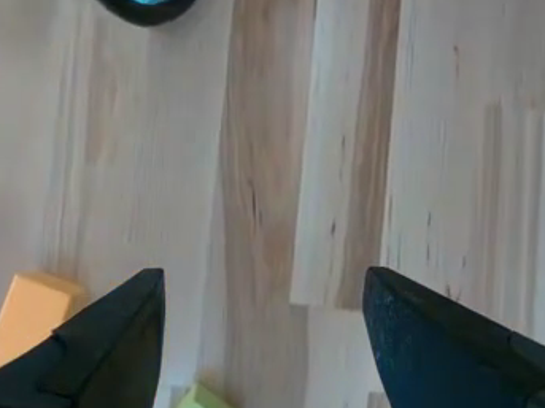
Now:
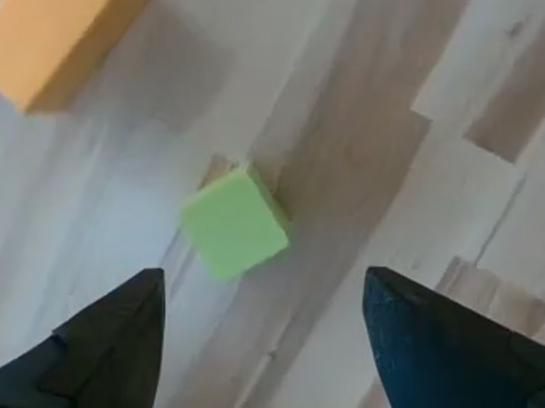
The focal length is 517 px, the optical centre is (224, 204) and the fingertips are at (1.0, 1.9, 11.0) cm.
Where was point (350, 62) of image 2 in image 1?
[237, 288]
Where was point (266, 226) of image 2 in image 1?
out of view
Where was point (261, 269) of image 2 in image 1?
out of view
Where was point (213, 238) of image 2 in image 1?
out of view
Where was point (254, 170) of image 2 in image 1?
[202, 389]
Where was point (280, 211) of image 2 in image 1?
out of view
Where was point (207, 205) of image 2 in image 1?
out of view
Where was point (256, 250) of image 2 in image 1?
out of view
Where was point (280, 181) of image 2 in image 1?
[225, 386]
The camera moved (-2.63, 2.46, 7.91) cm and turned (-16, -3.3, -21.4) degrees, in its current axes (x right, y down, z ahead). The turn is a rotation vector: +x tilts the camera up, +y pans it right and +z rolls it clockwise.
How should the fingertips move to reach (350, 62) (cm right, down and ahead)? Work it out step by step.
Same point in image 1: (237, 288)
Lens distortion: small
Corrected for the turn = (237, 288) rotated by (16, 3.3, 21.4) degrees = (261, 150)
Disparity in x = 261 − 350 = -89 px
Pixels from centre = 261 − 224 = 37 px
Depth = (focal length × move right − pixels from centre × move ahead) ÷ disparity = (517 × (-2.63) − 37 × 7.91) ÷ (-89) = (-1359.71 − 292.67) ÷ (-89) = -1652.38 ÷ (-89) = 18.6 cm
Right of the camera = (x − centre x) × depth ÷ focal length = (350 − 224) × 18.6 ÷ 517 = 4.5 cm
Down from the camera = (y − centre y) × depth ÷ focal length = (62 − 204) × 18.6 ÷ 517 = -5.1 cm
From the fingertips = (right, down, depth) − fingertips = (4.5, -5.1, 18.6) − (1.0, 1.9, 11.0) = (3.5, -7.0, 7.6) cm
Is that point where the fingertips would close? no
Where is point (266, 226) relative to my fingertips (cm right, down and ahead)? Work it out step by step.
Same point in image 1: out of view, so can't triangulate
Depth ≈ 16.9 cm
Right of the camera = (x − centre x) × depth ÷ focal length = (266 − 224) × 16.9 ÷ 517 = 1.4 cm
Down from the camera = (y − centre y) × depth ÷ focal length = (226 − 204) × 16.9 ÷ 517 = 0.7 cm
From the fingertips = (right, down, depth) − fingertips = (1.4, 0.7, 16.9) − (1.0, 1.9, 11.0) = (0.4, -1.2, 5.9) cm
Is that point where the fingertips would close? no
